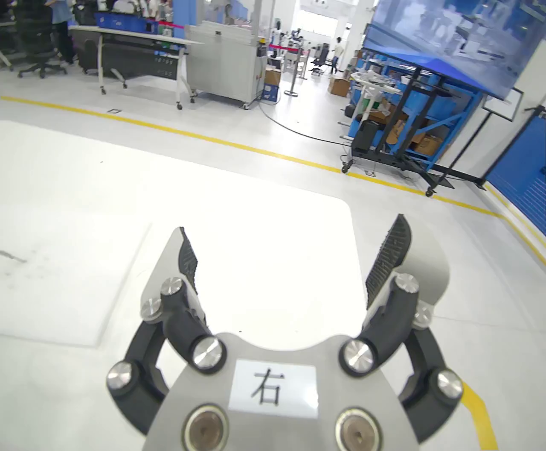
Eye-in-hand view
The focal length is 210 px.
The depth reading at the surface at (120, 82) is 2.83 meters.
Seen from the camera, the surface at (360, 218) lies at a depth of 1.63 meters.
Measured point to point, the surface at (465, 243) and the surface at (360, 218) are 0.90 meters apart.
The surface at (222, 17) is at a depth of 2.62 meters.
